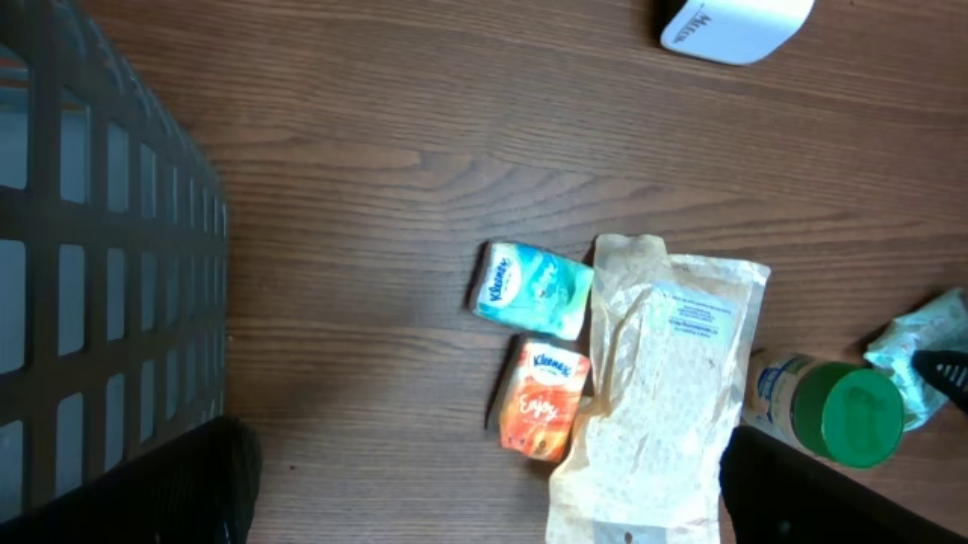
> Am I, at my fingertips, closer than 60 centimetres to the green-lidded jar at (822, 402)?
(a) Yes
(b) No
a
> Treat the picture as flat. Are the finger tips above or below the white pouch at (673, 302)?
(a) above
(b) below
b
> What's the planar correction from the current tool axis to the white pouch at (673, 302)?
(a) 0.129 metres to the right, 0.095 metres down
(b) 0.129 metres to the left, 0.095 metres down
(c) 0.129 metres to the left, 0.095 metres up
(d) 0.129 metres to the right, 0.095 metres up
a
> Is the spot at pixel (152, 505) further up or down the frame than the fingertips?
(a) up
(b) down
b
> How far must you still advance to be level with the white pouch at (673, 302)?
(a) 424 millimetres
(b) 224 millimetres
b
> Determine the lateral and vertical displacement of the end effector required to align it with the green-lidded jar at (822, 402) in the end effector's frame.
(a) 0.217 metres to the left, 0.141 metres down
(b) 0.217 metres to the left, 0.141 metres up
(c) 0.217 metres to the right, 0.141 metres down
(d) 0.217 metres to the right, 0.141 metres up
c
